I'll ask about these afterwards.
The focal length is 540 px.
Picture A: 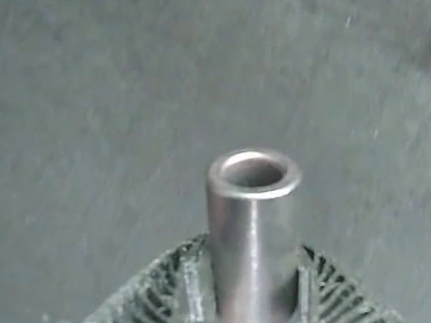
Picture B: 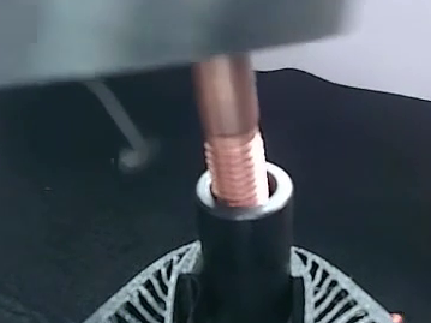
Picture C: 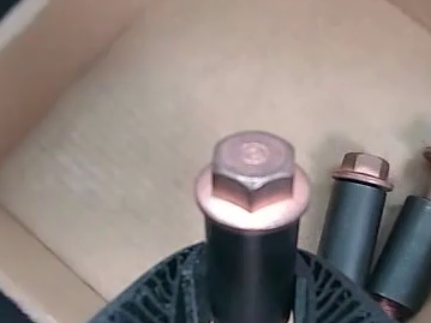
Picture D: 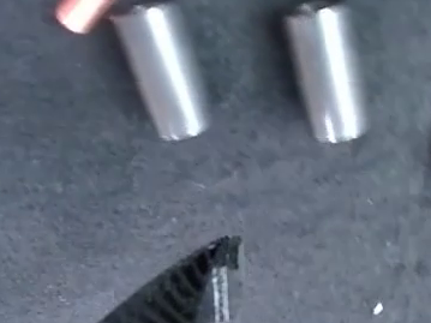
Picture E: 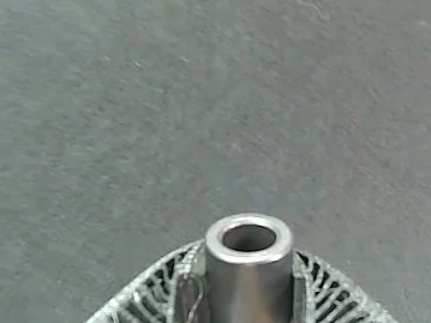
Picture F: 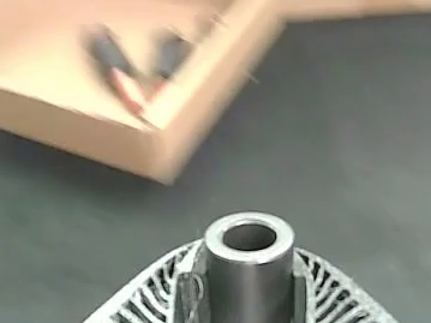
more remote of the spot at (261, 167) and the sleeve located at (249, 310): The spot at (261, 167)
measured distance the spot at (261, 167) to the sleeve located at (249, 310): 0.18 metres
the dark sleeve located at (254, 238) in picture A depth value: 0.11 metres
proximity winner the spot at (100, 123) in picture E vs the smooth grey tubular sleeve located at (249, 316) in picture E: The smooth grey tubular sleeve located at (249, 316) in picture E
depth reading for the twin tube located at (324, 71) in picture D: 0.15 metres
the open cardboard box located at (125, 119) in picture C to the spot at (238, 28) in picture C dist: 0.06 metres
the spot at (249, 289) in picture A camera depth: 0.12 metres
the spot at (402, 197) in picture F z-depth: 0.27 metres
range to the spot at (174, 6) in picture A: 0.22 metres
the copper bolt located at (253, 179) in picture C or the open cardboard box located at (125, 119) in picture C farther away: The open cardboard box
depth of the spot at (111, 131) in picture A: 0.22 metres
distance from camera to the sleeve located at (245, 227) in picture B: 0.11 metres
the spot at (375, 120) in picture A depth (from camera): 0.22 metres
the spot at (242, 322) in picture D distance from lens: 0.21 metres
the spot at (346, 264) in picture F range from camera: 0.25 metres
